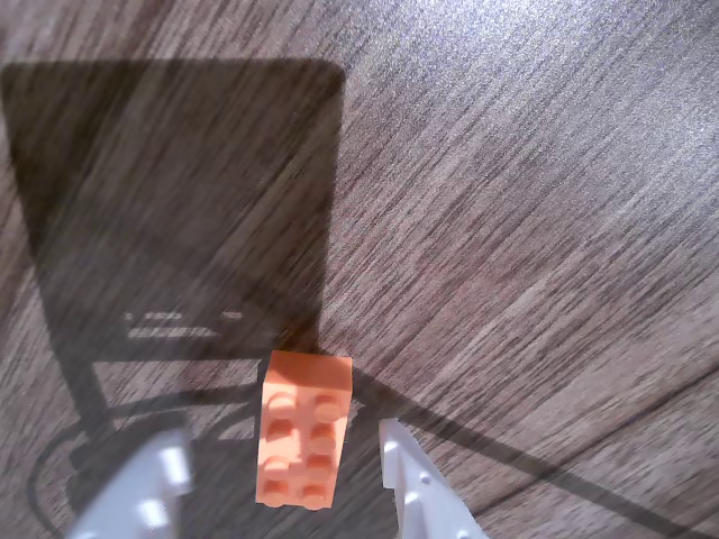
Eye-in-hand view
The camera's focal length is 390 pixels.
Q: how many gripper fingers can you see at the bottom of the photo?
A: two
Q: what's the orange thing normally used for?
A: building things as a toy
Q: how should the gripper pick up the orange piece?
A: grip it gently by its long sides
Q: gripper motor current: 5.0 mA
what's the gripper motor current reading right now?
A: 5.0 mA
Q: what is distance of point <583, 401> to the camera
A: approximately 9.3 centimeters
Q: How much more distant than point <536, 230> is point <488, 514>?
A: approximately 3.3 centimeters
